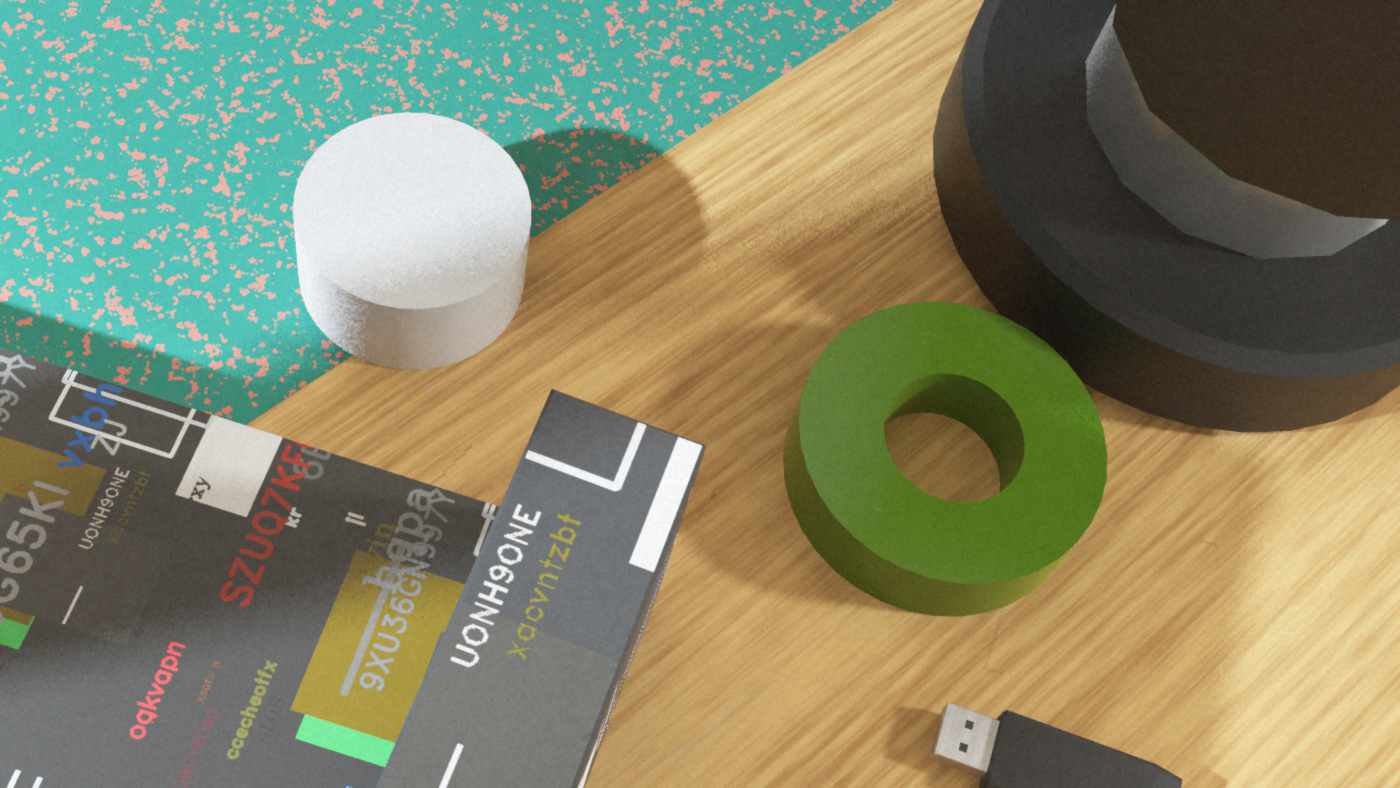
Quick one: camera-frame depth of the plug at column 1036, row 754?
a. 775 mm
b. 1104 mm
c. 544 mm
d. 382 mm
d
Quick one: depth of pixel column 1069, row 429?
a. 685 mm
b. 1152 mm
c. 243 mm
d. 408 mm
d
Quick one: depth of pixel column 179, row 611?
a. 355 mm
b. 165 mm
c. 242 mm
a
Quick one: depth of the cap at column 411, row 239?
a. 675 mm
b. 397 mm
b
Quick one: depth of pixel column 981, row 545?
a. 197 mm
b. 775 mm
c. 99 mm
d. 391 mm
d
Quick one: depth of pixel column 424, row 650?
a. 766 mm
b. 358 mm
b
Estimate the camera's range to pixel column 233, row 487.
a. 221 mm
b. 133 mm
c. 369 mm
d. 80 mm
c
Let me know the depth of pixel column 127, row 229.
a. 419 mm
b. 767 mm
a
